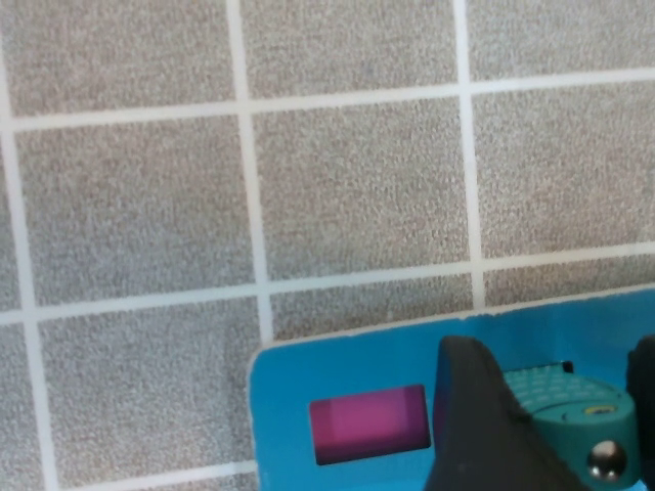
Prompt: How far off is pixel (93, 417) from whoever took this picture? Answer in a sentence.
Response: The camera is 13.7 cm from pixel (93, 417).

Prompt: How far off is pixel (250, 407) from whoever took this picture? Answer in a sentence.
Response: It's roughly 13.4 cm from the lens.

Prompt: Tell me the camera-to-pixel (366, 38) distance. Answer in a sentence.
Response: It's about 13.9 cm away.

